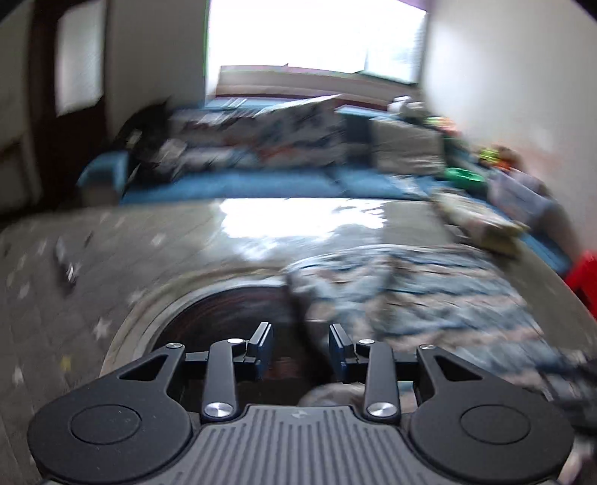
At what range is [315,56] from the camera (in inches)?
87.91

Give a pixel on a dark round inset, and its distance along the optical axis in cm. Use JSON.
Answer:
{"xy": [231, 313], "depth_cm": 25.9}

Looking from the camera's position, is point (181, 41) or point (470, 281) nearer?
point (470, 281)

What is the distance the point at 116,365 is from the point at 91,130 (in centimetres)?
218.1

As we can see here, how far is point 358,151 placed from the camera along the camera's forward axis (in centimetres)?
190.6

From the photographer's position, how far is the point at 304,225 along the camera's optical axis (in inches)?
16.05

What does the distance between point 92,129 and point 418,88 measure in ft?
10.00

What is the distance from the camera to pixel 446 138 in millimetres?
1953

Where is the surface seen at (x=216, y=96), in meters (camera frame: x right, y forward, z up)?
(-0.619, 1.861, 1.121)

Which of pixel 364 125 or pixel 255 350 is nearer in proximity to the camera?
pixel 255 350

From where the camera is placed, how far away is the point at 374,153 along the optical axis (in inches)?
74.01

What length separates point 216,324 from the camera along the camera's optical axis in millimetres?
247

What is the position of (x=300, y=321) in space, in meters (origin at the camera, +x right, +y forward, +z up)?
(0.001, 0.260, -0.075)

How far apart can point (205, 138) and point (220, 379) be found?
172.6 cm

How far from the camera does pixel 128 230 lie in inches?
14.32

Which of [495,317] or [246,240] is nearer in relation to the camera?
[495,317]

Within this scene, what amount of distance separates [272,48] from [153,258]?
8.409ft

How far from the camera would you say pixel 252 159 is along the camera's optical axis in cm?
157.7
